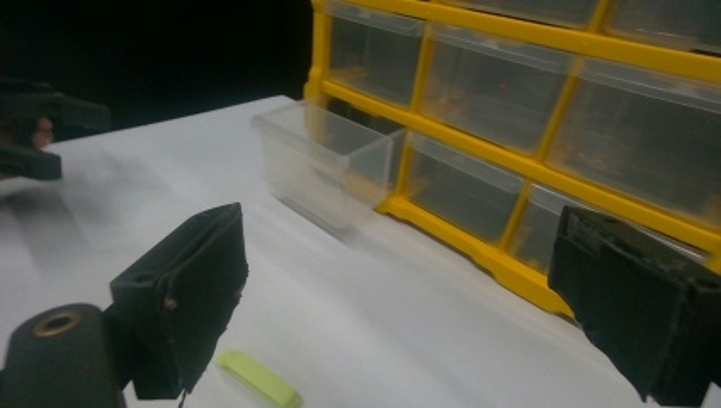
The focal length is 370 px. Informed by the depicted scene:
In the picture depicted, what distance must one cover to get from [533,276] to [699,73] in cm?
18.2

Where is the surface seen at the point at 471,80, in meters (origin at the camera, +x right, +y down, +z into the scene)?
(0.092, -0.101, 0.304)

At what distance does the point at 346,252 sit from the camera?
14.23 inches

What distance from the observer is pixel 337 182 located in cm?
32.5

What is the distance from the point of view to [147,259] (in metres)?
0.07

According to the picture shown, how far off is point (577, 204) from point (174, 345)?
0.29m

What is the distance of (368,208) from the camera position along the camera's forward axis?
1.223 feet

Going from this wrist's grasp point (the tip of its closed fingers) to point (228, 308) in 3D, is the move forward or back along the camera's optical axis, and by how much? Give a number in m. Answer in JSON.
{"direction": "back", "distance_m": 0.028}

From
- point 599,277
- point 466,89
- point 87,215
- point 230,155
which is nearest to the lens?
point 599,277

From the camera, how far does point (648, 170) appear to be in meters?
0.24

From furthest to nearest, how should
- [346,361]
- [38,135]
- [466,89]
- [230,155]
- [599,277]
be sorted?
[230,155] > [38,135] > [466,89] > [346,361] > [599,277]

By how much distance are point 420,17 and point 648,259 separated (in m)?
0.29

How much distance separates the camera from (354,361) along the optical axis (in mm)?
267

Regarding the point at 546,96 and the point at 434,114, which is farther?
the point at 434,114

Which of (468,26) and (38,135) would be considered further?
(38,135)

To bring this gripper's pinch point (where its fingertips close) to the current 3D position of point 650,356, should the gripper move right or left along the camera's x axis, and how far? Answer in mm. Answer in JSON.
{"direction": "right", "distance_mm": 44}

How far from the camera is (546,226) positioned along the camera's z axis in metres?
0.30

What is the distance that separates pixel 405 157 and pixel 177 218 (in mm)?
243

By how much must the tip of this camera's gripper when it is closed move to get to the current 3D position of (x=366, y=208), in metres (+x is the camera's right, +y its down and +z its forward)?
(-0.002, -0.002, 0.256)

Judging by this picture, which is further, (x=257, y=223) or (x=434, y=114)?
(x=257, y=223)

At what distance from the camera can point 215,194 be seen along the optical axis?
419mm

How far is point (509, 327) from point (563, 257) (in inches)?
9.62

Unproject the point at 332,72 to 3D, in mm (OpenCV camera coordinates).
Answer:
(-30, -143, 402)

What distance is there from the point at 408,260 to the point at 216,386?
0.639 ft

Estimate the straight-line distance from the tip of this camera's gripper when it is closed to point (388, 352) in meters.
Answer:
0.19

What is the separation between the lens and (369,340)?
11.09 inches

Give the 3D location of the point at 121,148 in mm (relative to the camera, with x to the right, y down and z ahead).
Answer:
(-316, -72, 486)
